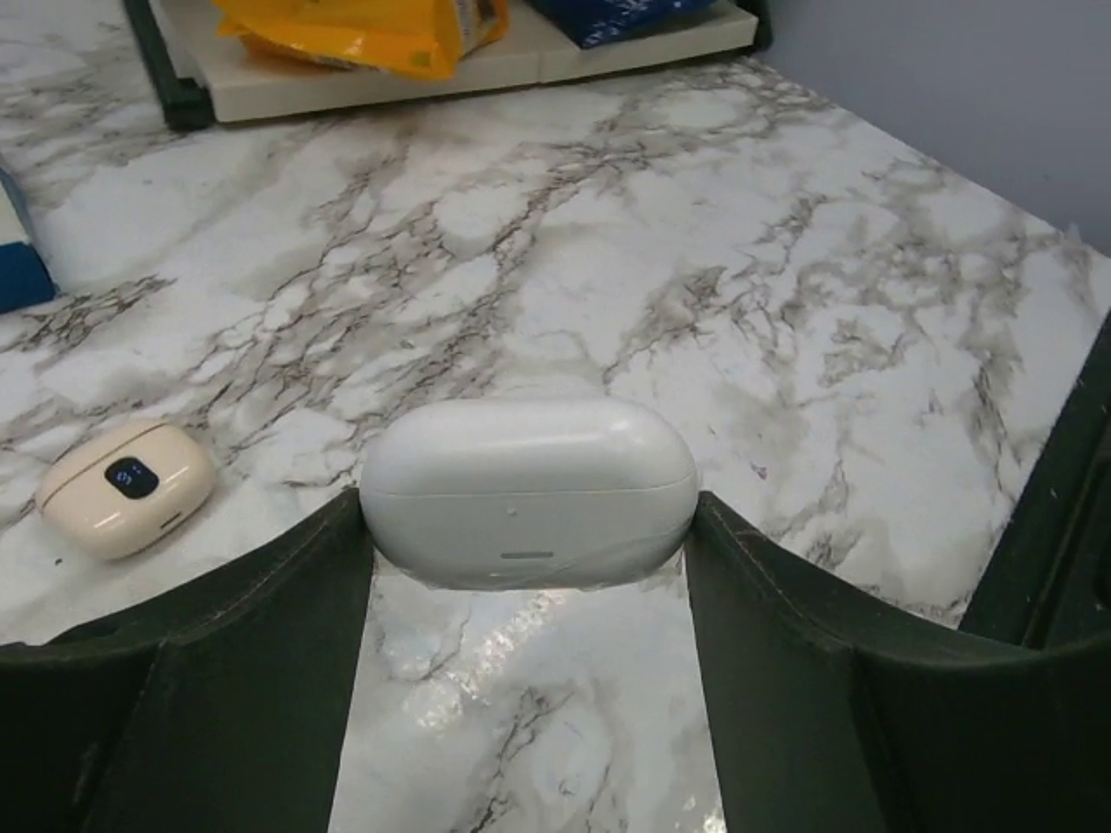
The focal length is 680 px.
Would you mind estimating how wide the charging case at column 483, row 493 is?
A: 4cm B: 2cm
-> A
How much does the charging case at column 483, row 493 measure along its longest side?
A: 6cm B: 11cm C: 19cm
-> A
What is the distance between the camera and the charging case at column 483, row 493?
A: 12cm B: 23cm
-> A
